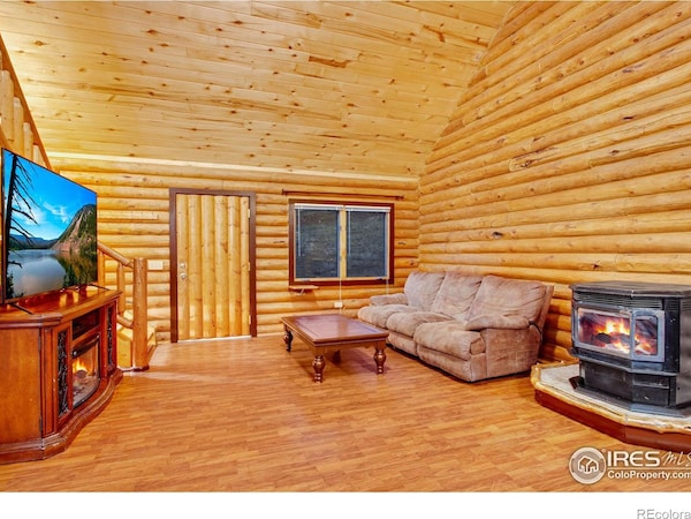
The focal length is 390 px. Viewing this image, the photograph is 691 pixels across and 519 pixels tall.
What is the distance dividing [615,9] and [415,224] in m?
3.88

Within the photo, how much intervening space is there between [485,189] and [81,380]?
4.81 m

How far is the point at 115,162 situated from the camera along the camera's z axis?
5203 millimetres

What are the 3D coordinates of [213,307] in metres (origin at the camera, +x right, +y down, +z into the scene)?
(-1.92, 0.69, 5.69)

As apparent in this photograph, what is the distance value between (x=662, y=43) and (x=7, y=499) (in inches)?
206

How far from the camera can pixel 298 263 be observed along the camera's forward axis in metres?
6.19

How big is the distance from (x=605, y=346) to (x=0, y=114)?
4.96 metres

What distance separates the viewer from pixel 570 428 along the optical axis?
2.79 meters

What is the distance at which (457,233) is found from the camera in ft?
19.0

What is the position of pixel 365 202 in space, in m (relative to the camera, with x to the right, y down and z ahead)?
(0.33, -0.94, 6.46)

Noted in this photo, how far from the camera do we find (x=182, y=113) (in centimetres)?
478

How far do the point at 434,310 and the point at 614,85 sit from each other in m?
3.09

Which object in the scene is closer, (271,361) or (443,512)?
(443,512)

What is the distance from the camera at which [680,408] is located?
257 cm

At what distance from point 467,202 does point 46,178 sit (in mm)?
4723

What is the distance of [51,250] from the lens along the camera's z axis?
2.82 m

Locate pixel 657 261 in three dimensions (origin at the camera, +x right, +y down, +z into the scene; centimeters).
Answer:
(254, 1, 323)

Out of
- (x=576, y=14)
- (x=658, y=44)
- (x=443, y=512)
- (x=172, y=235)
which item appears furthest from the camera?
(x=172, y=235)

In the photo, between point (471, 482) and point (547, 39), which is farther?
point (547, 39)

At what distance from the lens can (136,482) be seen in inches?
83.5

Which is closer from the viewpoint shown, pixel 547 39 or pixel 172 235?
pixel 547 39

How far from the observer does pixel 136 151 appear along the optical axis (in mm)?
5186

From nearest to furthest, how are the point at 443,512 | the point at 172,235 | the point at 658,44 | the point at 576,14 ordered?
the point at 443,512
the point at 658,44
the point at 576,14
the point at 172,235
